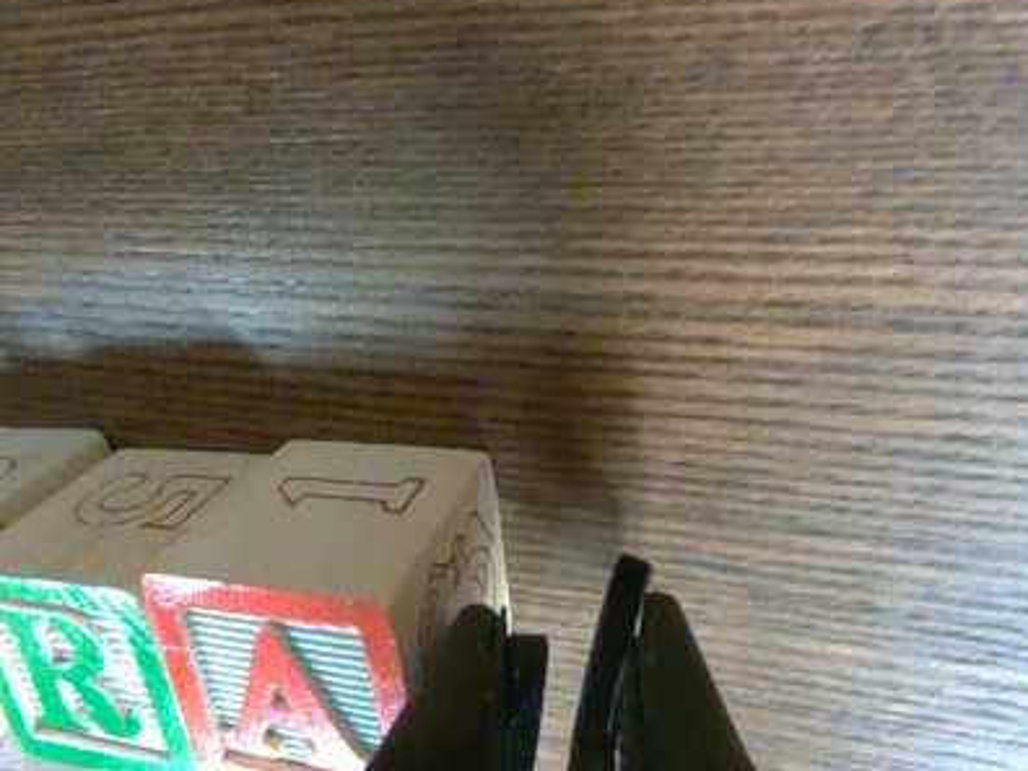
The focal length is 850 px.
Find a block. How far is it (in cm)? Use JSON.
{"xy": [42, 582], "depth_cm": 9.7}
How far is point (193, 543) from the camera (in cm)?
9.6
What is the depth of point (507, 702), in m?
0.081
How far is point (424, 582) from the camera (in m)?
0.090
